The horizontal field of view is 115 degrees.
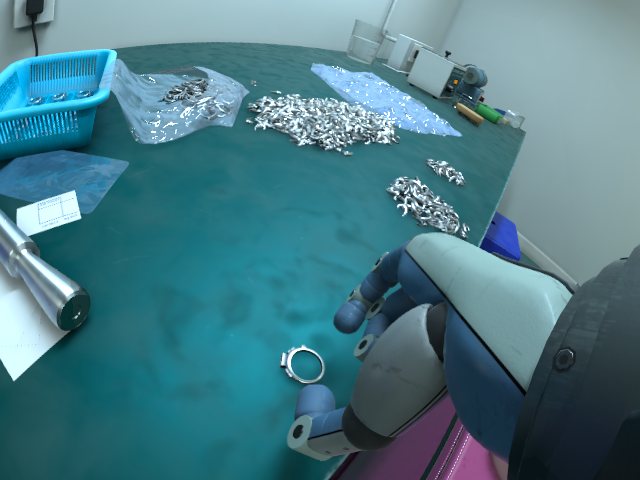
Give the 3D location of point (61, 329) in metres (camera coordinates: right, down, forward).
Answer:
(-0.131, 0.045, 0.120)

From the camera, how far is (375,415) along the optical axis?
0.248 ft

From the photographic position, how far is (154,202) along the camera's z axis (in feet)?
0.724

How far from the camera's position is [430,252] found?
0.095 m

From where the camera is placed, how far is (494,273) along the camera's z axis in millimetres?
66

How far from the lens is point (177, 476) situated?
104 mm

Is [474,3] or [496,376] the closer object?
[496,376]

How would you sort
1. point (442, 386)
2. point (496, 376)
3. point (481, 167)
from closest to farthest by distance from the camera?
point (496, 376) < point (442, 386) < point (481, 167)

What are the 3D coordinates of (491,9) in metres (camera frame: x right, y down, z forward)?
(1.101, -1.480, 1.461)

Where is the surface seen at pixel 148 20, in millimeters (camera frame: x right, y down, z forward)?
(-387, -495, 526)

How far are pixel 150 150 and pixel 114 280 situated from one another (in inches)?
6.11

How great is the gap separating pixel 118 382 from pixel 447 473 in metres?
0.315

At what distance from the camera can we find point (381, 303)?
0.484 feet

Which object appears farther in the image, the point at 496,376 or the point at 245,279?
the point at 245,279

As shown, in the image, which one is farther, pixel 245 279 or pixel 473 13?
pixel 473 13

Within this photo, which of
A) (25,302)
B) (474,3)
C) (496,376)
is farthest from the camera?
(474,3)

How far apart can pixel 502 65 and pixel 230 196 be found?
6.985 feet

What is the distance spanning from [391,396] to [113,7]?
30.82 inches

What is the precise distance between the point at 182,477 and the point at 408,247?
0.454 feet

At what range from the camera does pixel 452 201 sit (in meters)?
0.378

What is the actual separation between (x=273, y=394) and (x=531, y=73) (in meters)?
2.219

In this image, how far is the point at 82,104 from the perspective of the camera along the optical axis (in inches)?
7.64

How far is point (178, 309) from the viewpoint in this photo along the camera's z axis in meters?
0.167
